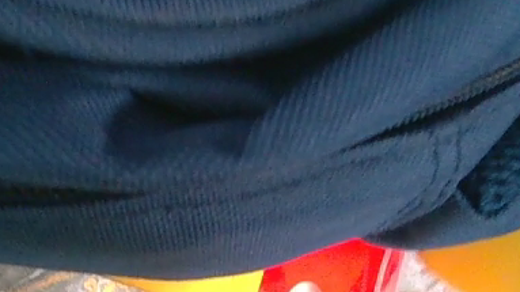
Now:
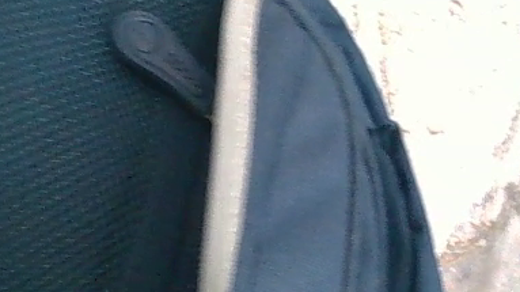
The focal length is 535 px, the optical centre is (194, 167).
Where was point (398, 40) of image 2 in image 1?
out of view
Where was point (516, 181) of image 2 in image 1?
out of view
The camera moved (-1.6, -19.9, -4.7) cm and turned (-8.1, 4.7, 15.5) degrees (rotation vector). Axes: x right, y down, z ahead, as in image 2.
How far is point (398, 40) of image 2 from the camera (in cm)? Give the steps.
In image 1: out of view, so can't triangulate
Depth by eye: about 28.3 cm
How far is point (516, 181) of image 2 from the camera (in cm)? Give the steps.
In image 1: out of view, so can't triangulate
Depth by eye: about 34.2 cm
